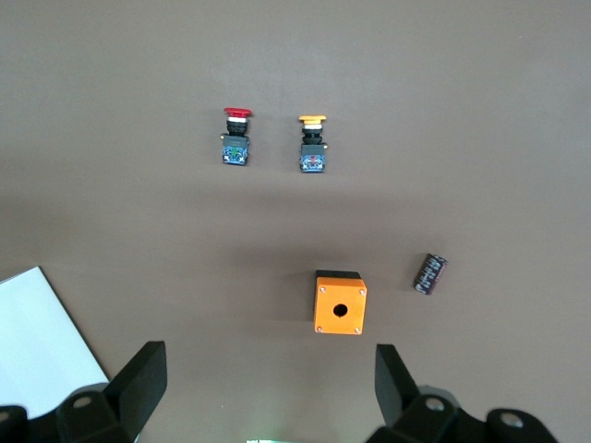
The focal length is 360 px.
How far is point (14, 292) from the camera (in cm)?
51.2
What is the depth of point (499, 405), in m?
0.654
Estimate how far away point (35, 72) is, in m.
0.505
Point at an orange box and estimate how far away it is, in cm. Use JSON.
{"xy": [342, 291], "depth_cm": 52.8}
